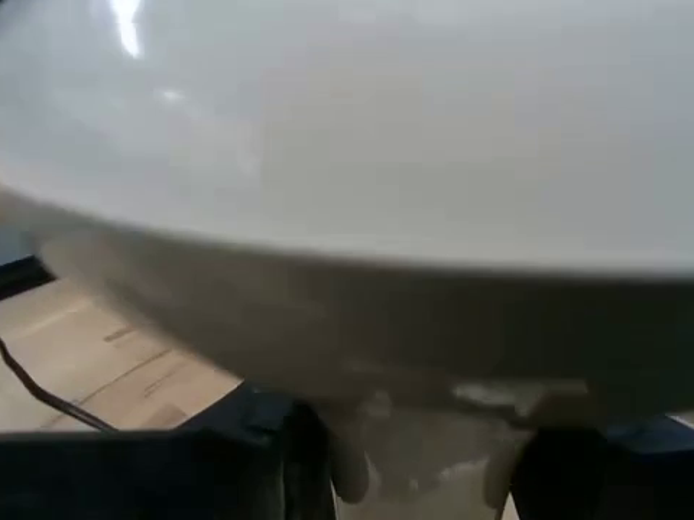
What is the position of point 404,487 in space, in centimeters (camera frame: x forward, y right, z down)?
(7.5, 0.9, 3.7)

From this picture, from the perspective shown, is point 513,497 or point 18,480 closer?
point 18,480

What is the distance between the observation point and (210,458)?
0.040 metres

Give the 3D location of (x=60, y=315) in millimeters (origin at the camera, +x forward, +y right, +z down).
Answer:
(332, -203, 39)

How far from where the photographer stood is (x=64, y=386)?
11.04 inches

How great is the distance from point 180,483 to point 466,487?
0.053 m

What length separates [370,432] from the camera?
7.1cm

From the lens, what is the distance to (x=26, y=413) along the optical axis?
10.28 inches

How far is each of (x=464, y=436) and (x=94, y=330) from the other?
320 millimetres

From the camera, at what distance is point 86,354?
30.4 centimetres

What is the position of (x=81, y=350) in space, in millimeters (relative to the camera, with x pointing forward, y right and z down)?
(307, -174, 59)

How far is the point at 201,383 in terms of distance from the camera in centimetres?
29.8

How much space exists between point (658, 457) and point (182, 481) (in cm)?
4.6

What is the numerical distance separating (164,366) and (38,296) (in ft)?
0.400

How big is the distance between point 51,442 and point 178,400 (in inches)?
10.61

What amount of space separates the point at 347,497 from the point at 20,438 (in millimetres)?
57

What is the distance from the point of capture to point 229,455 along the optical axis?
4.4cm

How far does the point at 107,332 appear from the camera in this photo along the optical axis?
0.324 metres

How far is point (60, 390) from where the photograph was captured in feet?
0.912

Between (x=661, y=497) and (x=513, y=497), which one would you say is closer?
(x=661, y=497)
